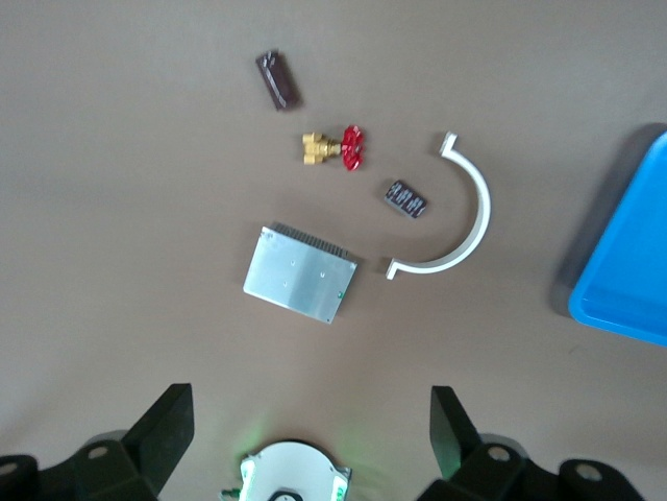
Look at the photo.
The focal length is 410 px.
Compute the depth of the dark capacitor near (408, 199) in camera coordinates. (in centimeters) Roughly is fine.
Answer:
50 cm
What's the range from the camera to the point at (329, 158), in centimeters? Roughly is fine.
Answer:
51 cm
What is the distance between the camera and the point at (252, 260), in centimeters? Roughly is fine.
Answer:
53 cm
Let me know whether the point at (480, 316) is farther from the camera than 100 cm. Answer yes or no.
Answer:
no
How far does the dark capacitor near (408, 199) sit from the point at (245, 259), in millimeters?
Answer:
242 mm
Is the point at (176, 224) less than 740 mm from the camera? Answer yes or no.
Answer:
yes
